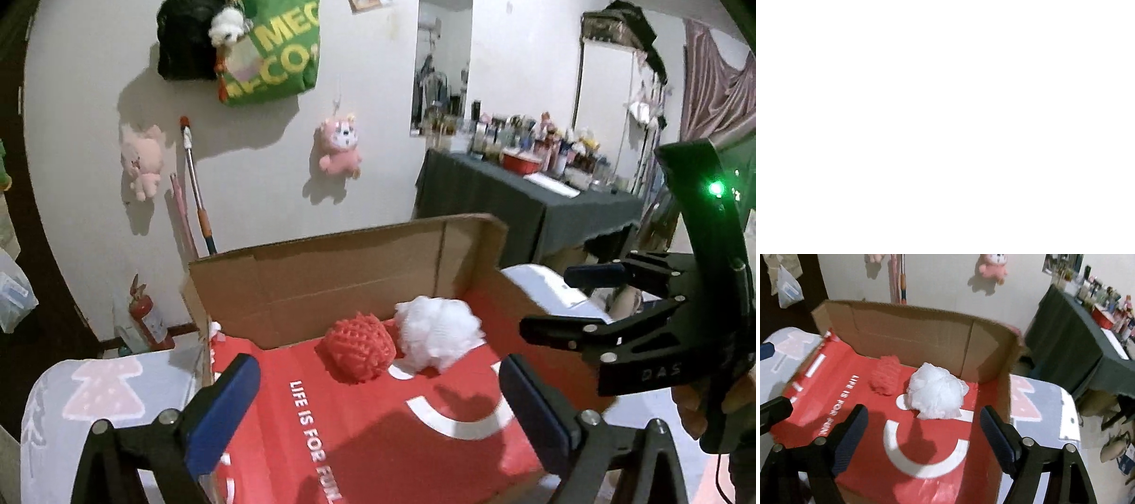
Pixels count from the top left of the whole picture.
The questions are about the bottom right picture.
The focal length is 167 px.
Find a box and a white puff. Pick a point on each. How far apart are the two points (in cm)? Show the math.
Box: at (911, 336), depth ~ 28.1 cm
White puff: at (936, 394), depth ~ 23.2 cm
Difference in the image plane ~ 9.8 cm
Depth difference = 28.1 - 23.2 = 4.9 cm
Distance = sqrt(difference in the image plane**2 + depth difference**2) = sqrt(9.8**2 + 4.9**2) = 11.0 cm
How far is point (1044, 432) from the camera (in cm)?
23.4
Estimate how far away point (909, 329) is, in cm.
27.2
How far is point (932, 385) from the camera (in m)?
0.237
